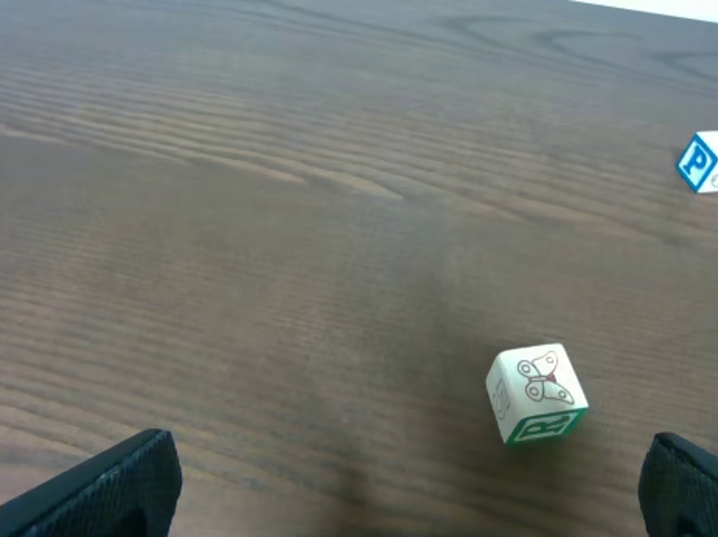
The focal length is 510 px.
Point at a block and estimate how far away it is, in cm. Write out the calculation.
Pixel: (532, 381)
Edges: (522, 347), (549, 436)
Size in the image = √((549 − 522)² + (436 − 347)²) = 93 px
Real size ≈ 3.9 cm
Depth = focal length × real size ÷ size in the image = 510 × 3.9 ÷ 93 = 21.4 cm
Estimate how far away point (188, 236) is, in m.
0.28
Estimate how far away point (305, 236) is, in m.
0.28
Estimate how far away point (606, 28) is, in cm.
48.6
